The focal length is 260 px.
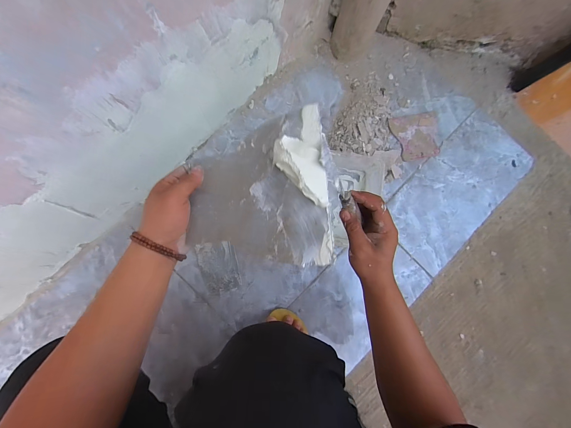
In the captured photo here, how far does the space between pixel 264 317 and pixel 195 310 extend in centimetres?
15.1

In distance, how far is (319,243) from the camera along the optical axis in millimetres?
281

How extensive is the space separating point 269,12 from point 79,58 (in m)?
0.303

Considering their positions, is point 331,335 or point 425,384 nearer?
point 425,384

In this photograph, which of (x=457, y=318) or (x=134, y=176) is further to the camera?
(x=457, y=318)

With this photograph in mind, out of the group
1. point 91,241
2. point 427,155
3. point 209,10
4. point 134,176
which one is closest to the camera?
point 209,10

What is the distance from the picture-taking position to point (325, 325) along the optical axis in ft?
1.896

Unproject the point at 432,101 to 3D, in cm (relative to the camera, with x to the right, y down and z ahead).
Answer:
(36.7, -28.2, 64.2)

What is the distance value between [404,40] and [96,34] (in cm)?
67.2

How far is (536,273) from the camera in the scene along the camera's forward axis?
654 mm

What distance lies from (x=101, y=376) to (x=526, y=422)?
36.69 inches

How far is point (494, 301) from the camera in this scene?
652mm

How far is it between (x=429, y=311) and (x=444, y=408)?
1.134 feet

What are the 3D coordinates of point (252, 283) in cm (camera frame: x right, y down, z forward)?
(-7.4, 15.6, 57.7)

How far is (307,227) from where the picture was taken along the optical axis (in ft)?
0.953

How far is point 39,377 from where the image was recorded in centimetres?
24.1

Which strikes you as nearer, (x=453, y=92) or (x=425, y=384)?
(x=425, y=384)

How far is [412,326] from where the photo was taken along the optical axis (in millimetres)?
365

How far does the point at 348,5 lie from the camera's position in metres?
0.507

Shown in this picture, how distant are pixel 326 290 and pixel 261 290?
0.148 meters

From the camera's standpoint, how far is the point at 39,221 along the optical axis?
39.3 centimetres

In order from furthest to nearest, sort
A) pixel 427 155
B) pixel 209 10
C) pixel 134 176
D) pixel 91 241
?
1. pixel 427 155
2. pixel 91 241
3. pixel 134 176
4. pixel 209 10

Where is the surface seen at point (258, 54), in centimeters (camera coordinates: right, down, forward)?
(-5.2, -30.8, 49.9)
